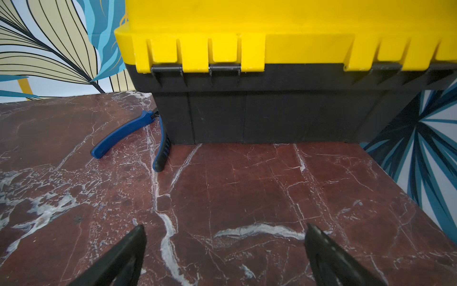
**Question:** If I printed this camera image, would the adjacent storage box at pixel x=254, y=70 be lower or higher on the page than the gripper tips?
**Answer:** higher

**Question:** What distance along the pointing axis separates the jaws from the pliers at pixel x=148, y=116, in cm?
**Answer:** 21.4 centimeters

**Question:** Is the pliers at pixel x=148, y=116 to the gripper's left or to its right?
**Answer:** left

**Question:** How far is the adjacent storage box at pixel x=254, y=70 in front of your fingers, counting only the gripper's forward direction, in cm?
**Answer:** 10.2 centimeters

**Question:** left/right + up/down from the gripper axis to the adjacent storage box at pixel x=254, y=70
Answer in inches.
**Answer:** right by 1.1 inches, up by 3.0 inches

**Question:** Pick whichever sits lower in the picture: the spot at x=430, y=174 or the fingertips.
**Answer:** the fingertips

